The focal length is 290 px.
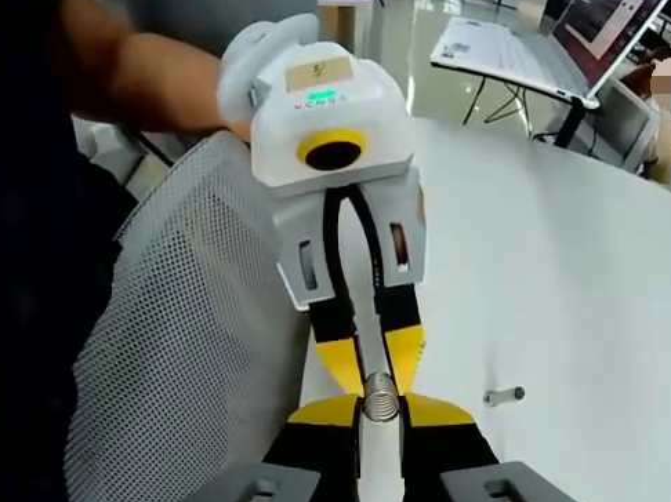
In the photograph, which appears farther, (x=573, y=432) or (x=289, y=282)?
(x=573, y=432)

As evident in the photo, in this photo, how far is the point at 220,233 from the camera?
22.1cm

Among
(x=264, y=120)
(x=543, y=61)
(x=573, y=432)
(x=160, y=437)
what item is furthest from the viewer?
(x=543, y=61)

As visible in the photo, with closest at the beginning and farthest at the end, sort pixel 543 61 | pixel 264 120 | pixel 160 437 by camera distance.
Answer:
1. pixel 264 120
2. pixel 160 437
3. pixel 543 61

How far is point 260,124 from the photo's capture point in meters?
0.10

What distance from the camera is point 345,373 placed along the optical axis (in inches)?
5.79

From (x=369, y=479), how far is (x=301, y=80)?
0.28 meters

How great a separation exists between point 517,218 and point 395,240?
28.6cm

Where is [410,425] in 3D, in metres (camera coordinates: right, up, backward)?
(0.023, -0.055, -0.078)

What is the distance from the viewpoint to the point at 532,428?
7.75 inches

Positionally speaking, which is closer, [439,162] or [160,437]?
[160,437]

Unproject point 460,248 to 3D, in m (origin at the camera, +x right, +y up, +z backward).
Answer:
(0.144, 0.004, -0.318)

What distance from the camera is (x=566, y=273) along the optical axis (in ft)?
0.94

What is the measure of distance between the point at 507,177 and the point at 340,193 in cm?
35.1

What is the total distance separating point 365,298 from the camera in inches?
11.66

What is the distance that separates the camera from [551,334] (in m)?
0.25

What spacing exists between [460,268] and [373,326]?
0.12 meters

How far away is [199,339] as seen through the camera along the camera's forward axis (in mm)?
198

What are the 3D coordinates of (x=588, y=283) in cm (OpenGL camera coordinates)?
(32.7, -3.7, -27.4)

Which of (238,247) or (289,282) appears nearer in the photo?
(289,282)

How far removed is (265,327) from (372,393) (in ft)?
0.55

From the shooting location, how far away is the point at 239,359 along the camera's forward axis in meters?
0.23

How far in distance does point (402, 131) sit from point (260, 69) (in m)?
0.06
